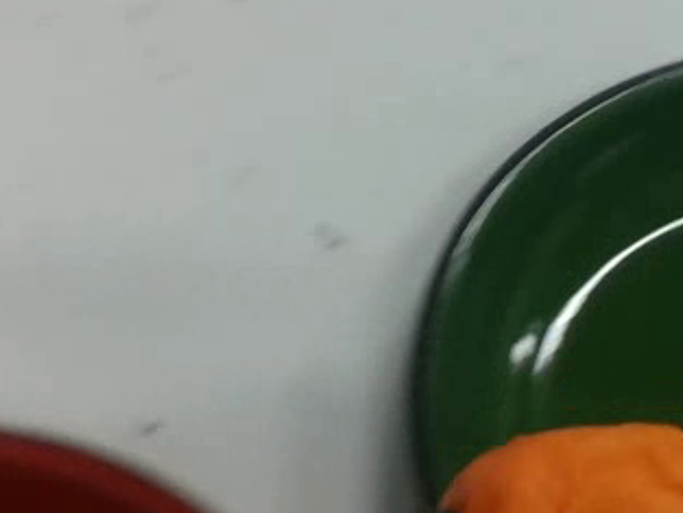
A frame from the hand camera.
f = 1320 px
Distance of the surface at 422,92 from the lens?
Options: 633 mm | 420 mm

420 mm

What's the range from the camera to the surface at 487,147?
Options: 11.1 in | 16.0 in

16.0 in

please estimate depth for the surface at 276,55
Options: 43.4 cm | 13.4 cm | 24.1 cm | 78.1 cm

43.4 cm

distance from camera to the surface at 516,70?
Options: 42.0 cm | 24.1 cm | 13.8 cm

42.0 cm

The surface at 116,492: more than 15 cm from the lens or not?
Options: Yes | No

Yes

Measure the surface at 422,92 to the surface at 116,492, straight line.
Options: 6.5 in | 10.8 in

6.5 in

